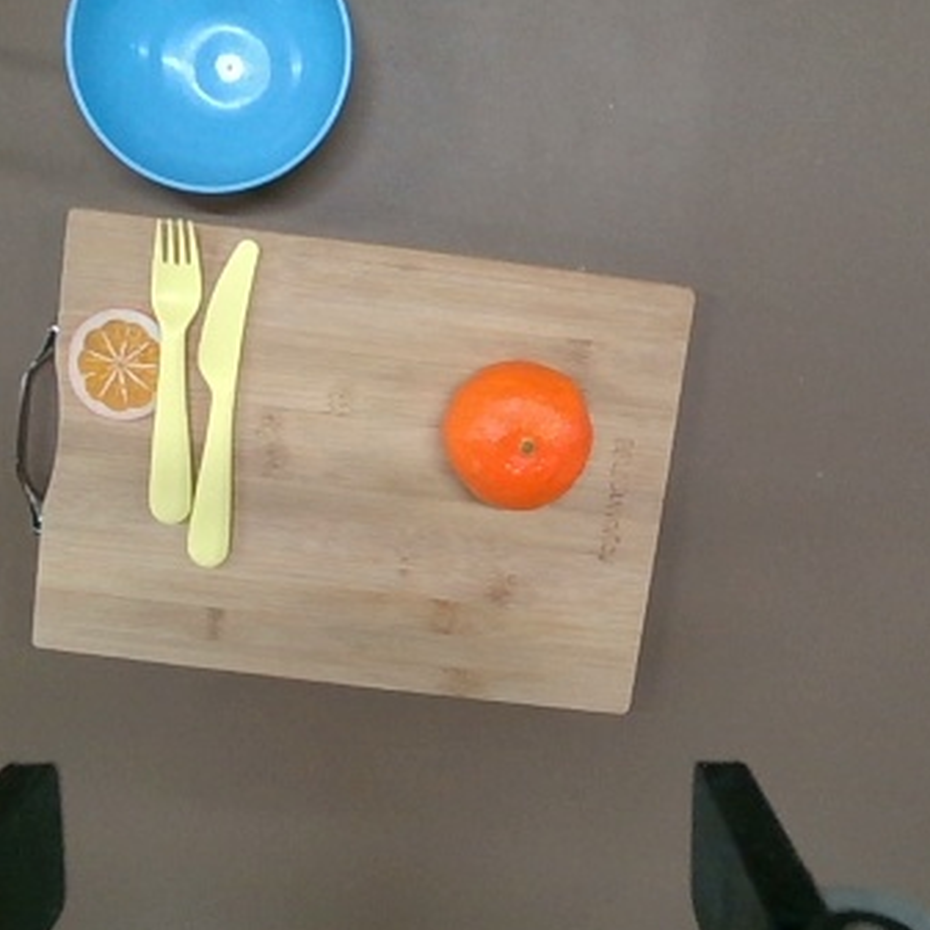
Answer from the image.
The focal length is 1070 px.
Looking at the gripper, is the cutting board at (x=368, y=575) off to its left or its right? left
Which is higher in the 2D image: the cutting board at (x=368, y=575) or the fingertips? the cutting board at (x=368, y=575)
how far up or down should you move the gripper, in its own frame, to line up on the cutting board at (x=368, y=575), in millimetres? down by 79 millimetres
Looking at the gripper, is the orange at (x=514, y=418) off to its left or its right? right
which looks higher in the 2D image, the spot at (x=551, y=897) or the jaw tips the jaw tips
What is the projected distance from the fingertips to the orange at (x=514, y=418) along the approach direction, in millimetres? 353 millimetres
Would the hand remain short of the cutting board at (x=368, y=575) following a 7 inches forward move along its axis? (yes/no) yes
